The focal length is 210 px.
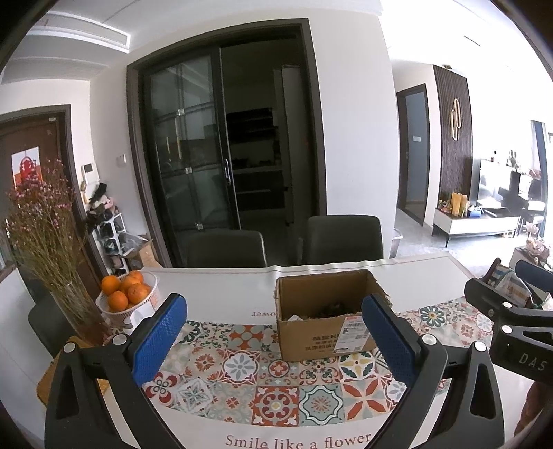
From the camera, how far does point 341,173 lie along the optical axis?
57.29 inches

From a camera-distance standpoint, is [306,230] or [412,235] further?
[412,235]

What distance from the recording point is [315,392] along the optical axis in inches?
14.08

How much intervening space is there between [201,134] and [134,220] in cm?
103.3

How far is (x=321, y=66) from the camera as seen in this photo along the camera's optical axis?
1.124 meters

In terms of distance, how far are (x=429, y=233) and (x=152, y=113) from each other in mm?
3598

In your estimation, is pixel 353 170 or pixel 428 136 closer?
pixel 353 170

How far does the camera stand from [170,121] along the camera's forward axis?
4.758 ft

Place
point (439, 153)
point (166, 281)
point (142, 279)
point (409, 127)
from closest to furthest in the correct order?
point (142, 279), point (166, 281), point (439, 153), point (409, 127)

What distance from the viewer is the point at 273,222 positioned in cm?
317.6

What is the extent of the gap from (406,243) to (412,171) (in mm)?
1661

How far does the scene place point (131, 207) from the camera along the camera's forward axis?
1.670 m

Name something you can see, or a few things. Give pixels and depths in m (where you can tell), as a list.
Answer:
- open cardboard box [325,317]
- patterned tablecloth [242,372]: 0.419 m

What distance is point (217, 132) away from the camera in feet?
4.906

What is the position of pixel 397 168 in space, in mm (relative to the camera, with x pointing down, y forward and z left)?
(-520, 1398, -965)

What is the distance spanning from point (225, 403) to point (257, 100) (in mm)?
3470

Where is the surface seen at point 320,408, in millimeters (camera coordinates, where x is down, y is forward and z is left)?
(353, 319, -95)

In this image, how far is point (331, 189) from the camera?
1.510 metres
